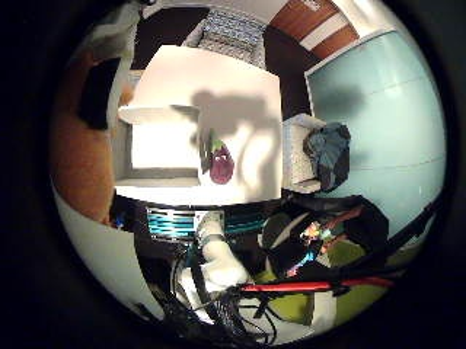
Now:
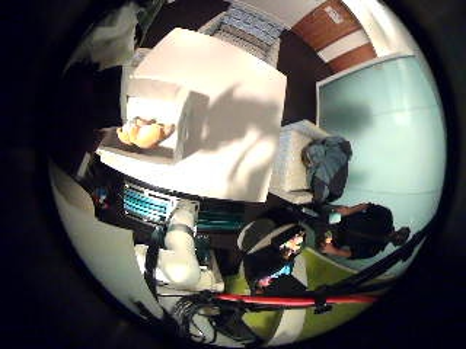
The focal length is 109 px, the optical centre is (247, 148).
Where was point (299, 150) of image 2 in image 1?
[300, 142]
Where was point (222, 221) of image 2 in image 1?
[245, 224]
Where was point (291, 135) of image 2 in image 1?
[291, 129]
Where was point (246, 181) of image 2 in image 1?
[261, 182]
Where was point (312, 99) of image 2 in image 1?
[303, 90]
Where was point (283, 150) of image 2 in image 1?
[286, 145]
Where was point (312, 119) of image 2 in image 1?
[307, 110]
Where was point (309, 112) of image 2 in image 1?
[302, 103]
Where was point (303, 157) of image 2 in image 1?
[305, 148]
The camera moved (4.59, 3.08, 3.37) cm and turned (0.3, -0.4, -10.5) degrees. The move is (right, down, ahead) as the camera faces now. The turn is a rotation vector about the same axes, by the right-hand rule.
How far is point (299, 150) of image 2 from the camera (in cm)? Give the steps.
In image 1: (300, 142)
Lens distortion: small
Corrected for the turn = (300, 142) rotated by (-0.3, 0.4, 10.5) degrees = (301, 152)
Shift in x = 301 - 299 = 2 px, too small to triangulate
Depth ≈ 109.4 cm
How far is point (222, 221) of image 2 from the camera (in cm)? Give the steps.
In image 1: (245, 224)
Lens distortion: too large to triangulate
Depth ≈ 46.4 cm
